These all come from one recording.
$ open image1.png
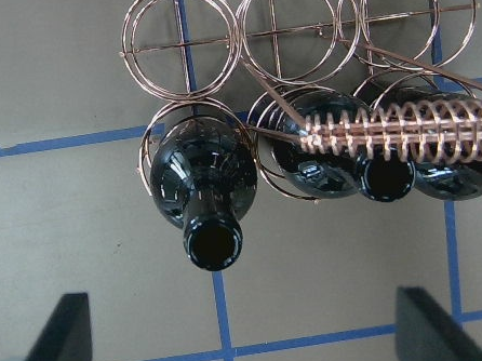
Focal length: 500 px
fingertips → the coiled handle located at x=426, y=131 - 3.2 in
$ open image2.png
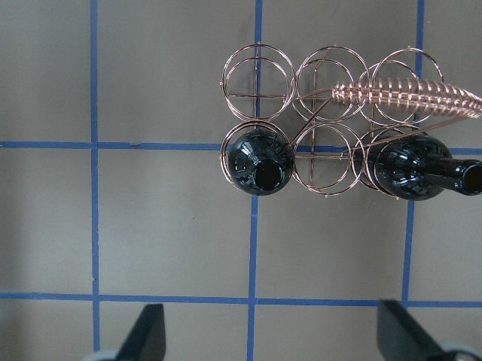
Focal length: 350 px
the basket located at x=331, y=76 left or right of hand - right
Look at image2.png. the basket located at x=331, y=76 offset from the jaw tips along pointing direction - 15.0 in
